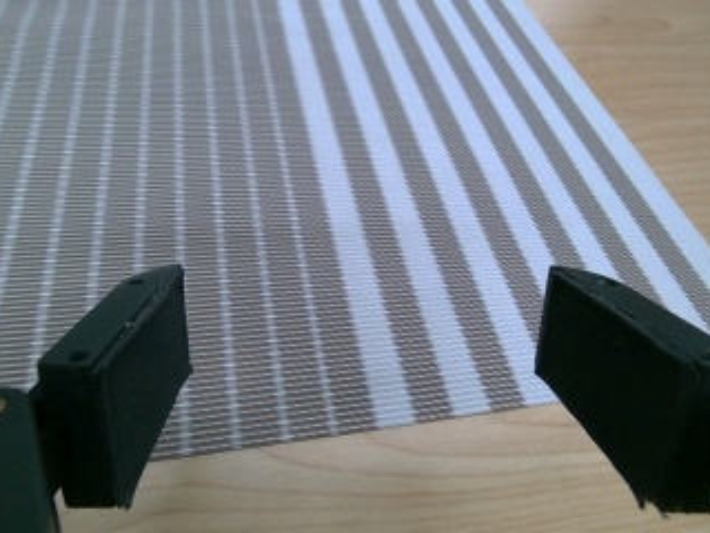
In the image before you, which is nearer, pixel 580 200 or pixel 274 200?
pixel 274 200

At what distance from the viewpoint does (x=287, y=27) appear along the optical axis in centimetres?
23.2

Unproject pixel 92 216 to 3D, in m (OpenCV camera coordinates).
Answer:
(-0.085, -0.016, 0.150)

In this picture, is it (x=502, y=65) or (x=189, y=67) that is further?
(x=502, y=65)

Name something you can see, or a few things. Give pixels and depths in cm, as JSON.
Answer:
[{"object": "placemat", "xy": [318, 167], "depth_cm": 18.1}]

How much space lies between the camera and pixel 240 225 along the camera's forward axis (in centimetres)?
15.9

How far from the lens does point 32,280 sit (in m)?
0.134

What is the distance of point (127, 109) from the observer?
180 millimetres

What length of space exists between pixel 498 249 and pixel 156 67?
0.157m

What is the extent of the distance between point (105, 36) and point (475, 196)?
173mm

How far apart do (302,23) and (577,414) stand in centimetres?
21.8

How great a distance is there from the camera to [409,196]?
0.597 feet

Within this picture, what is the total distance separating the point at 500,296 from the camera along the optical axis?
16.4 centimetres

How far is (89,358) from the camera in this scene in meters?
0.062

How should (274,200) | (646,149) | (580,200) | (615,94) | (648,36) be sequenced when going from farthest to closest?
(648,36)
(615,94)
(646,149)
(580,200)
(274,200)

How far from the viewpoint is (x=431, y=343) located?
148mm

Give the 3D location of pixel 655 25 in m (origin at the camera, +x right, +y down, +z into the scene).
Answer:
(0.186, -0.149, 0.310)

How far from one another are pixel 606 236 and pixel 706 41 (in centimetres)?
21.0
